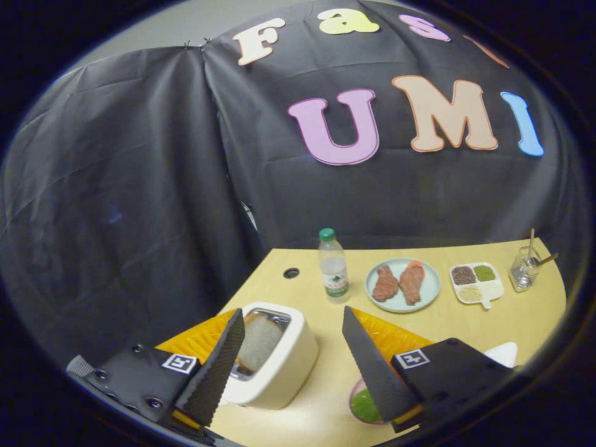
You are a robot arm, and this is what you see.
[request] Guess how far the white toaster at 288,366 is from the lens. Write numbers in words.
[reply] Twenty-two centimetres.
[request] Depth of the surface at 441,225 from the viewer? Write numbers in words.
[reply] Sixty-four centimetres.
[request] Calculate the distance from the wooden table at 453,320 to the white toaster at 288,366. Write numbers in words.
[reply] Thirty-nine centimetres.
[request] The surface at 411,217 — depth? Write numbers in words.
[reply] Sixty-nine centimetres.
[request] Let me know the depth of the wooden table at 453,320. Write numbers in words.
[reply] Thirty-one centimetres.
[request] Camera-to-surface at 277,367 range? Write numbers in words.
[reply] Twenty centimetres.
